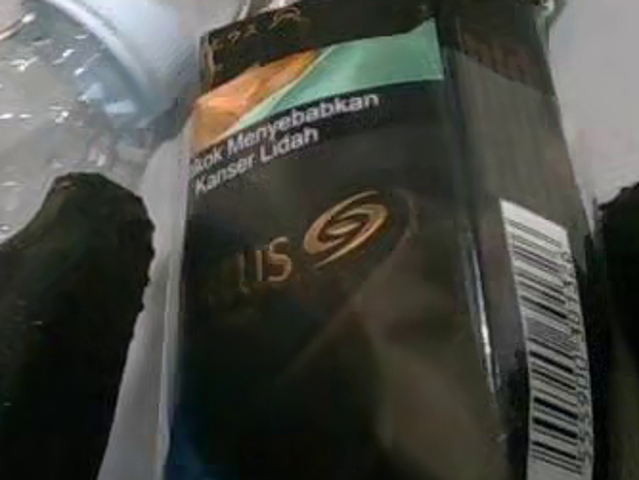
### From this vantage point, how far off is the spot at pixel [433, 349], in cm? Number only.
7.5

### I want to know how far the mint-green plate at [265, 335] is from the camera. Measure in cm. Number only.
Not found

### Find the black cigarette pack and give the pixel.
[377, 276]

